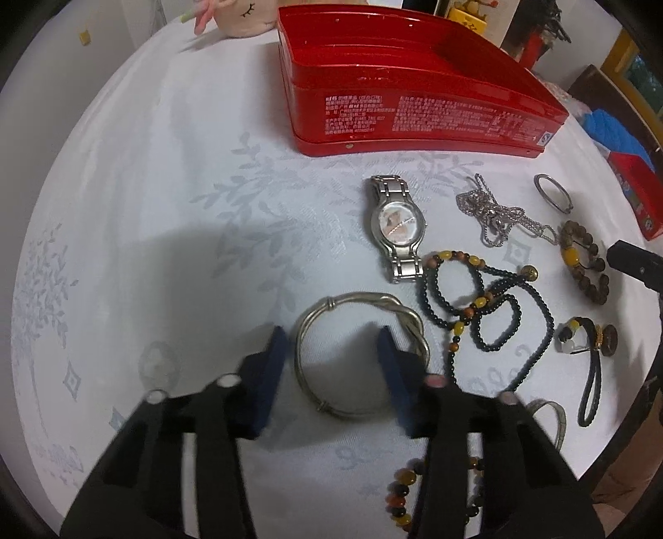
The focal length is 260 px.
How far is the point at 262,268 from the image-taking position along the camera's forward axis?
0.13 meters

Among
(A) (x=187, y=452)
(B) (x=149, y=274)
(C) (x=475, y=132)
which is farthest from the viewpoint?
(C) (x=475, y=132)

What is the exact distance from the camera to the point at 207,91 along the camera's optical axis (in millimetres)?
190

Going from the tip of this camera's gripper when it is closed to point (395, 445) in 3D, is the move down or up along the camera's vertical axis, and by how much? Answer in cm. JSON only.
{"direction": "down", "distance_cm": 5.2}

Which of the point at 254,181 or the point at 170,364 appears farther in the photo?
the point at 254,181

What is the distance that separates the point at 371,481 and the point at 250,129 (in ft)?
0.79

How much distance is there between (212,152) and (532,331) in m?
0.25

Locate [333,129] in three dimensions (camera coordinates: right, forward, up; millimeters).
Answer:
(1, 136, 87)

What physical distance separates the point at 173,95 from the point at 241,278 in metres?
0.25

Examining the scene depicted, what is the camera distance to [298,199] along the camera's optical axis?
0.15 metres

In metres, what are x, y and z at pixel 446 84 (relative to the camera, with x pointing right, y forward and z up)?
(0.068, 0.109, 0.111)

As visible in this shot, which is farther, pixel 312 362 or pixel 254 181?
pixel 254 181

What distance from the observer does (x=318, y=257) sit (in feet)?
0.44

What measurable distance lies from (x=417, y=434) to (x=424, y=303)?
0.256 feet

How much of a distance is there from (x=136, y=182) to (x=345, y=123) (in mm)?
169

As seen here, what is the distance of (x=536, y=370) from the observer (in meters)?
0.11

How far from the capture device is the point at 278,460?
10.0 centimetres

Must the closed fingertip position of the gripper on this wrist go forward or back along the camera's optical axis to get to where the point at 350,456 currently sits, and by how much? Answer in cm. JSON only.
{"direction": "back", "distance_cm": 2.9}

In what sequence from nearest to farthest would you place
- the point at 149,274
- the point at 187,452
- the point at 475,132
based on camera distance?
the point at 187,452, the point at 149,274, the point at 475,132

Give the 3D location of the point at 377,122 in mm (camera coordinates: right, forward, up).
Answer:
(28, 136, 93)

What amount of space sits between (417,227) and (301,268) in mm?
68

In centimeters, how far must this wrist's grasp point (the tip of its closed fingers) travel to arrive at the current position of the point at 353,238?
5.6

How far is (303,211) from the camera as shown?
143mm

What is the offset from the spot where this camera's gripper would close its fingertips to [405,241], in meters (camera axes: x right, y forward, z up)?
(0.040, 0.003, 0.052)

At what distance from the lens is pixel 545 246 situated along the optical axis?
14.4 centimetres

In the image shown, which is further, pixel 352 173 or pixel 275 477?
pixel 352 173

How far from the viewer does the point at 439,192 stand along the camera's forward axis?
0.15 m
